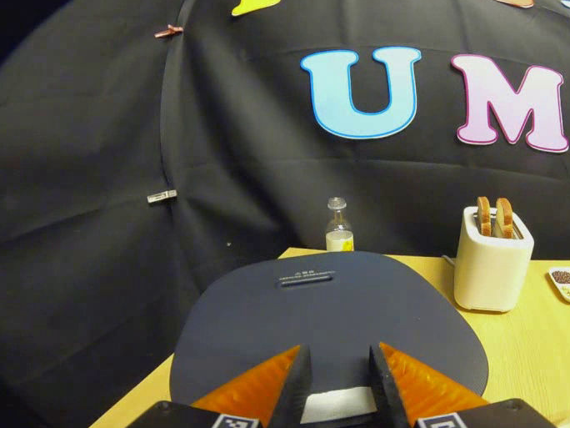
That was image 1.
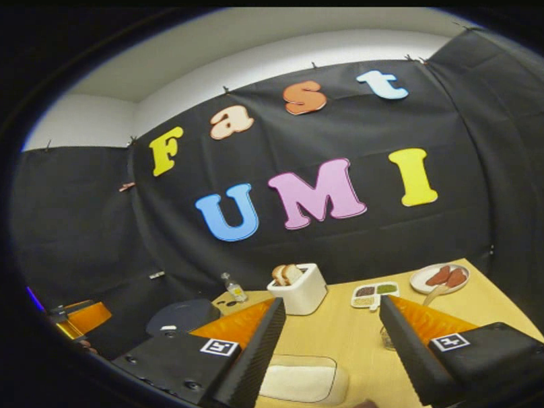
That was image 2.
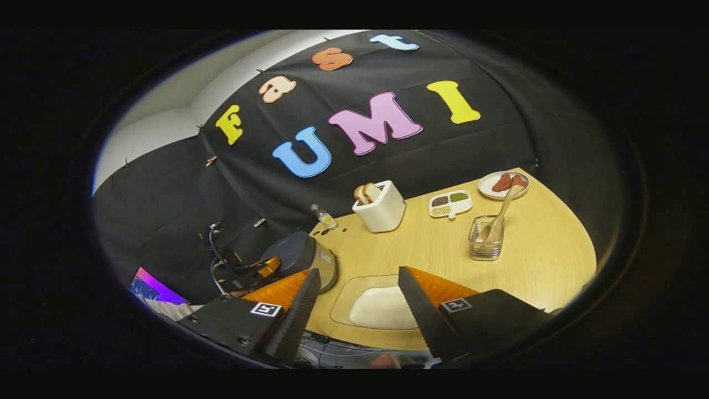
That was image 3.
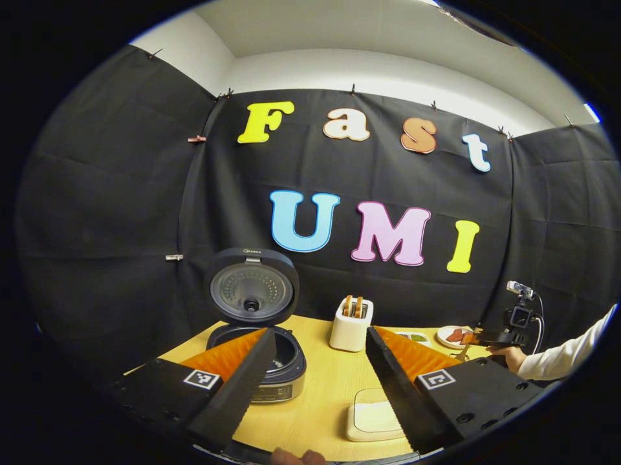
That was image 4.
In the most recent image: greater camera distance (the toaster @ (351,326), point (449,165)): point (449,165)
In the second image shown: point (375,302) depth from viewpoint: 46.9 centimeters
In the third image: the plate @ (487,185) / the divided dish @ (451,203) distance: 19.0 centimeters
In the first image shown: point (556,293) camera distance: 31.9 centimeters
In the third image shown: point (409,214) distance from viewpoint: 60.9 centimeters
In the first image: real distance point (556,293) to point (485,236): 27.4 centimeters
